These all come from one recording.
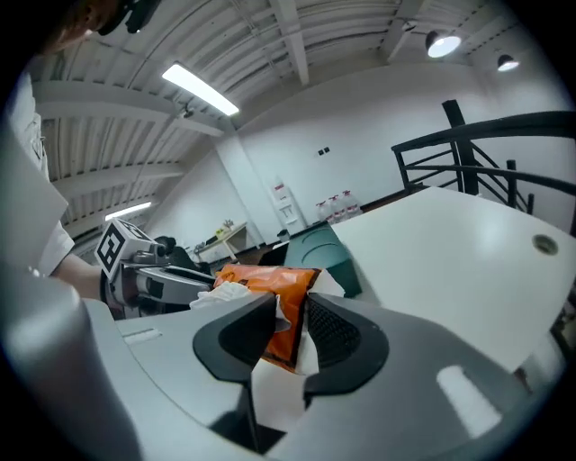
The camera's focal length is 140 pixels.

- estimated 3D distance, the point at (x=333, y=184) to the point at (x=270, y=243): 1.74 m
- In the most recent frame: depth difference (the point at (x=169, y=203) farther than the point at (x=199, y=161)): 0.53 m
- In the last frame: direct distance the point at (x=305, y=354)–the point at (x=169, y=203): 4.72 m
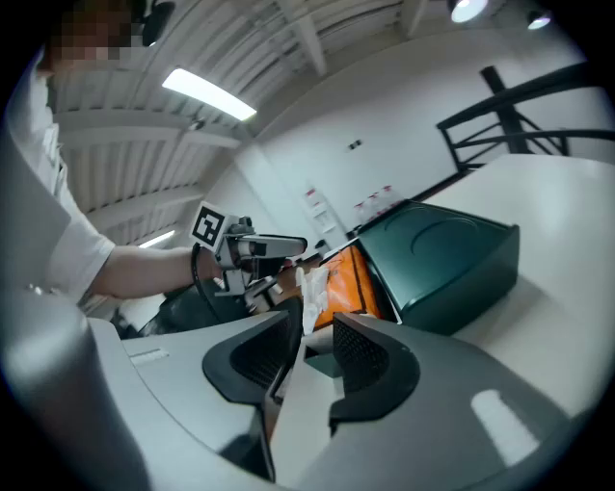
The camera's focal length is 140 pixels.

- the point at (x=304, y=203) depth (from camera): 2.44 m
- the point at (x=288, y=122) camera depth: 1.99 m
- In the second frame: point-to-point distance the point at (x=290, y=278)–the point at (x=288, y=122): 2.77 m
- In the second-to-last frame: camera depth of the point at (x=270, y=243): 2.90 m
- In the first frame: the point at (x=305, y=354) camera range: 0.19 m
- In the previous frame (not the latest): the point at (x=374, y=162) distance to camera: 2.04 m
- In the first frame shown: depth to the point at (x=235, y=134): 2.25 m
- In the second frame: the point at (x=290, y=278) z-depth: 2.73 m
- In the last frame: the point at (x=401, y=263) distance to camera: 0.16 m
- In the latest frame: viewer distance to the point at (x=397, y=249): 0.18 m
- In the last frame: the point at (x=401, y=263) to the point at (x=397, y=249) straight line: 0.03 m
